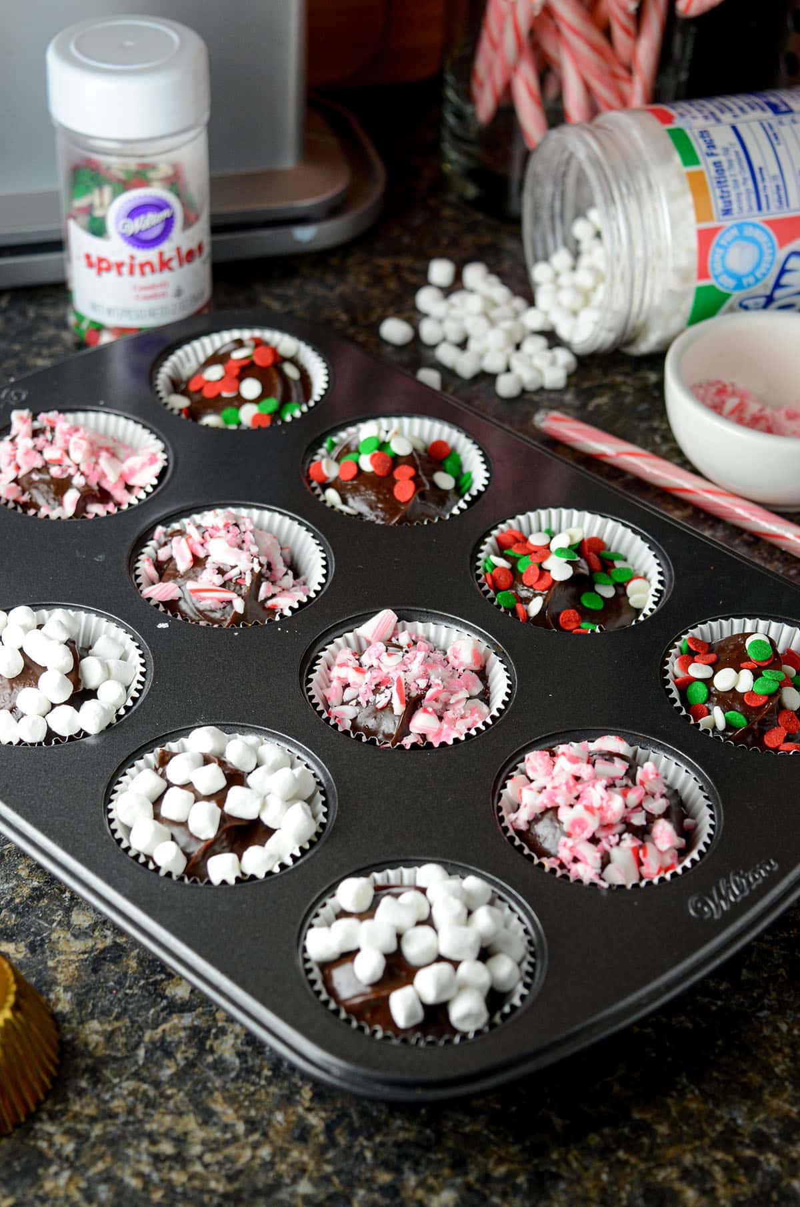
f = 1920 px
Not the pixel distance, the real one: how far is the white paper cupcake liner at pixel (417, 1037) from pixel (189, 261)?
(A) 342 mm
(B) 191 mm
A
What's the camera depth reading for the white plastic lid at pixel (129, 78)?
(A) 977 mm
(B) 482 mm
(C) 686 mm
C
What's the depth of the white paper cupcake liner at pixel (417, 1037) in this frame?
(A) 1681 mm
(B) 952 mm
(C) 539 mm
C
